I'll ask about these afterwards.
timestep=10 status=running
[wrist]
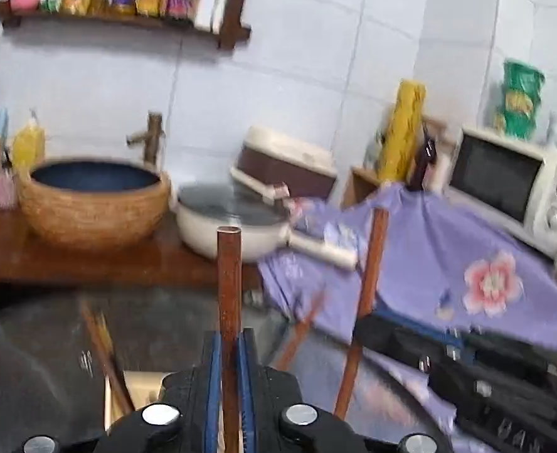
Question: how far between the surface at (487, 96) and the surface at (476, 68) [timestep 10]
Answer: Approximately 11.0 cm.

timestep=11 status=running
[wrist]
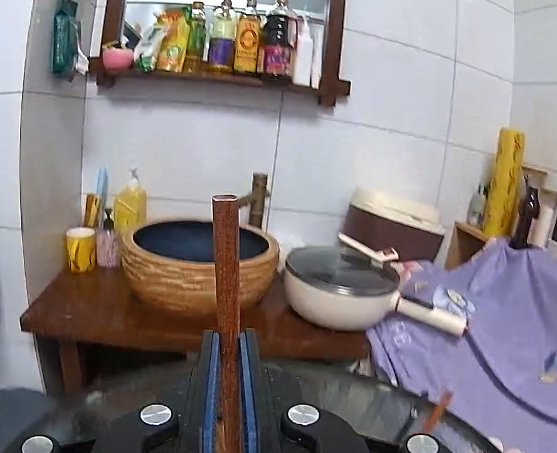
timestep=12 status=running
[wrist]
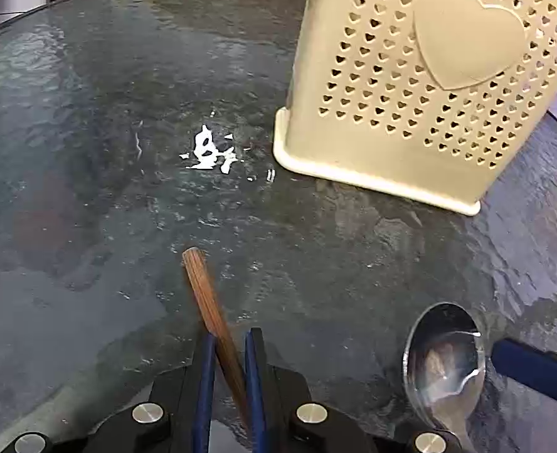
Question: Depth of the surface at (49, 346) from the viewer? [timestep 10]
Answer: Approximately 49.3 cm.

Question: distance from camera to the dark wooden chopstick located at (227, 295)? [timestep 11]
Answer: Approximately 11.6 cm.

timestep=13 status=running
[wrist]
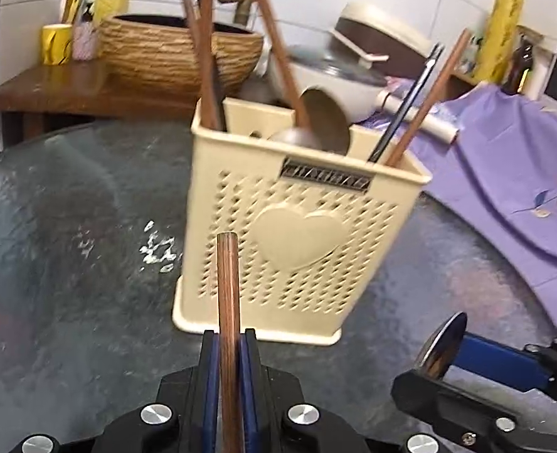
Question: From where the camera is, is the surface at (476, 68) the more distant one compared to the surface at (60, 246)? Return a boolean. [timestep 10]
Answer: True

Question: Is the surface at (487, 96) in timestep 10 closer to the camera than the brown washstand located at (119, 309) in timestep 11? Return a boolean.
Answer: False

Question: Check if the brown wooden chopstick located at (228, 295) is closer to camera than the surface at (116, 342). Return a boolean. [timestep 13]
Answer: True

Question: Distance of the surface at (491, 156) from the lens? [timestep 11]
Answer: Approximately 128.7 cm.

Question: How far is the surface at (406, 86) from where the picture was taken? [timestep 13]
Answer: Approximately 90.5 cm.

